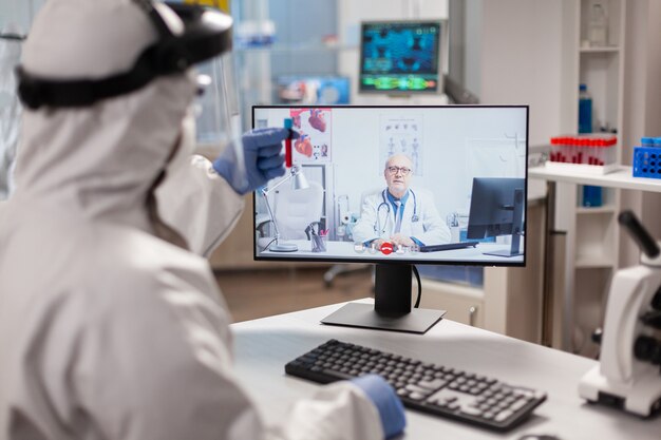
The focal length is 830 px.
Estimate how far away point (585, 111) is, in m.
3.26
